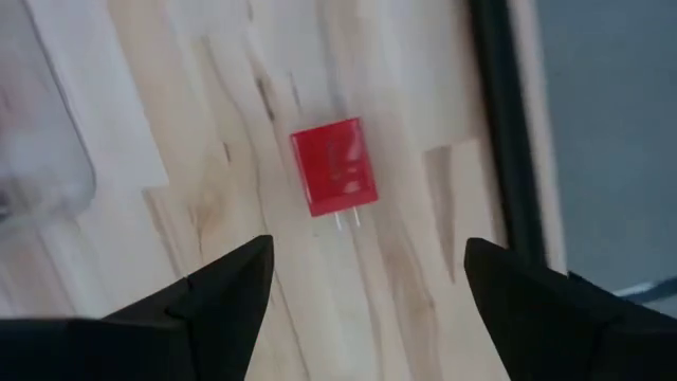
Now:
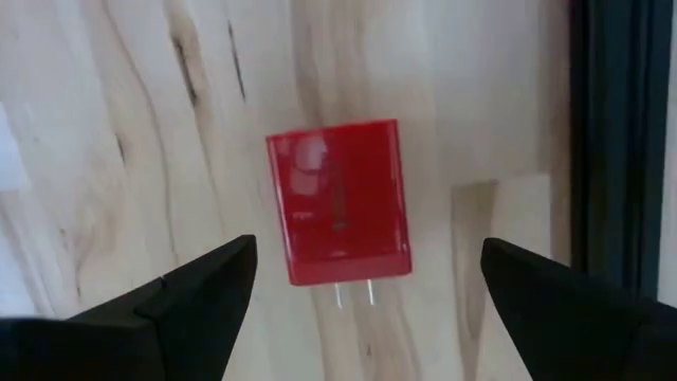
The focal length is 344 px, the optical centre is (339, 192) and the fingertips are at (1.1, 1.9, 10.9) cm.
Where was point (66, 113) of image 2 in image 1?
[190, 134]
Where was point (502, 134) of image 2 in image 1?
[444, 119]
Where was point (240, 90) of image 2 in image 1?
[298, 109]
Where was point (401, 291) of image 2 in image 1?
[401, 216]
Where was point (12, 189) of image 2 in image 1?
[157, 186]
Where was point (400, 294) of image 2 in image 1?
[401, 219]
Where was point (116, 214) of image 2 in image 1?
[224, 194]
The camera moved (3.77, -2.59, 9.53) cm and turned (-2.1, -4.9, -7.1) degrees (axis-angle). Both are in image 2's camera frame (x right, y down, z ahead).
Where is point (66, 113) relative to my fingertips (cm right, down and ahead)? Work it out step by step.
In image 1: (190, 134)
Lens distortion: small
Corrected for the turn = (190, 134) rotated by (2.1, 4.9, 7.1) degrees = (231, 107)
Disparity in x = 231 - 66 = 165 px
Pixels from centre = 231 - 339 = -108 px
Depth = (focal length · move right - pixels from centre · move ahead) / disparity = (344 · 3.77 - (-108) · 9.53) / 165 = (1296.88 - (-1029.24)) / 165 = 2326.12 / 165 = 14.1 cm
Right of the camera ≈ -11.4 cm
Down from the camera ≈ -3.3 cm
From the fingertips = (right, down, depth) - fingertips = (-11.4, -3.3, 14.1) - (1.1, 1.9, 10.9) = (-12.5, -5.2, 3.2) cm
Would closing now pinch that exact spot? no
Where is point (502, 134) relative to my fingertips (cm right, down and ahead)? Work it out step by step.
In image 1: (444, 119)
Lens distortion: small, but the shift is too small to rely on once the turn is undone
Estimated depth ≈ 12.8 cm
Right of the camera = (x - centre x) · depth / focal length = (502 - 339) · 12.8 / 344 = 6.1 cm
Down from the camera = (y - centre y) · depth / focal length = (134 - 192) · 12.8 / 344 = -2.2 cm
From the fingertips = (right, down, depth) - fingertips = (6.1, -2.2, 12.8) - (1.1, 1.9, 10.9) = (5.0, -4.1, 1.9) cm
Would closing now pinch that exact spot? no
